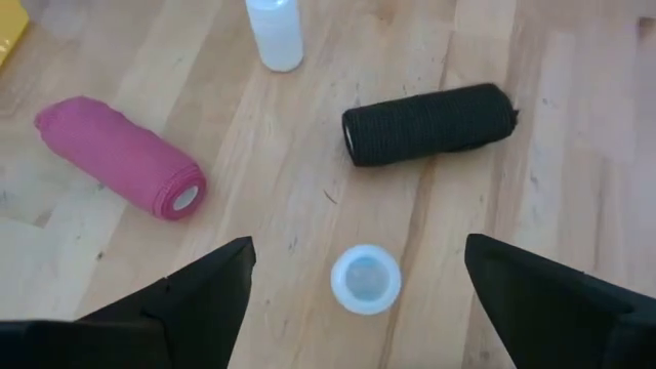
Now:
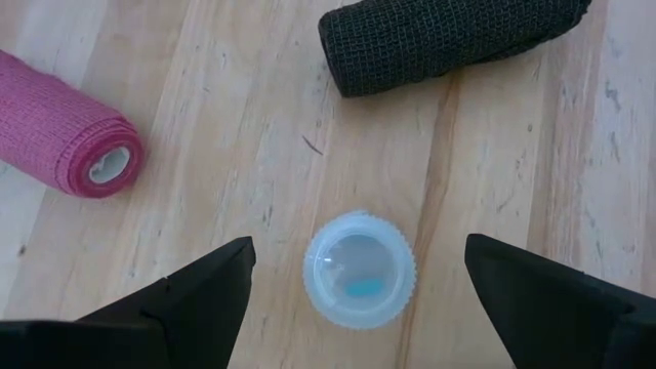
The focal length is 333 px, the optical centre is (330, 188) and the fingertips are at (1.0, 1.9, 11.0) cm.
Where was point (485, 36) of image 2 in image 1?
[451, 137]
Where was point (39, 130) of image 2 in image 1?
[147, 170]
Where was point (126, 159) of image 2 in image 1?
[195, 194]
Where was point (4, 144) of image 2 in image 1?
[114, 175]
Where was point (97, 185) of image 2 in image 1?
[175, 211]
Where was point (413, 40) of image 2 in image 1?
[405, 133]
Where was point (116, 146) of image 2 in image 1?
[192, 185]
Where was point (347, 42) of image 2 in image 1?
[363, 130]
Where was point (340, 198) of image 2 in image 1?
[347, 236]
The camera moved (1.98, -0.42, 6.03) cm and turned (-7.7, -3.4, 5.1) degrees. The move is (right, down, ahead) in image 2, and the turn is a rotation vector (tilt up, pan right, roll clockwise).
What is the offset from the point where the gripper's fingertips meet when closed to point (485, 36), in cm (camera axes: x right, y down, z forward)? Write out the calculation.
Same point in image 1: (451, 137)
Lens distortion: small
Corrected for the turn = (451, 137) rotated by (7.7, 3.4, -5.1) degrees = (471, 76)
Shift in y = 76 − 36 = 40 px
Pixels from centre = 76 − 188 = -112 px
Depth = (focal length × move down − pixels from centre × move ahead) / shift = (333 × (-0.42) − (-112) × 6.03) / 40 = (-139.86 − (-675.36)) / 40 = 535.5 / 40 = 13.4 cm
Right of the camera = (x − centre x) × depth / focal length = (485 − 330) × 13.4 / 333 = 6.2 cm
Down from the camera = (y − centre y) × depth / focal length = (36 − 188) × 13.4 / 333 = -6.1 cm
From the fingertips = (right, down, depth) − fingertips = (6.2, -6.1, 13.4) − (1.0, 1.9, 11.0) = (5.2, -8.0, 2.4) cm
Between the fingers? no
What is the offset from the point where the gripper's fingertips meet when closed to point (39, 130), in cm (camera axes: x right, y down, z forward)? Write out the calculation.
Same point in image 1: (147, 170)
Lens distortion: small
Corrected for the turn = (147, 170) rotated by (7.7, 3.4, -5.1) degrees = (167, 141)
Shift in x = 167 − 39 = 128 px
Pixels from centre = 167 − 330 = -163 px
Depth = (focal length × move right − pixels from centre × move ahead) / shift = (333 × 1.98 − (-163) × 6.03) / 128 = (659.34 − (-982.89)) / 128 = 1642.23 / 128 = 12.8 cm
Right of the camera ≈ -11.4 cm
Down from the camera ≈ -2.2 cm
From the fingertips = (right, down, depth) − fingertips = (-11.4, -2.2, 12.8) − (1.0, 1.9, 11.0) = (-12.4, -4.1, 1.8) cm
Between the fingers? no
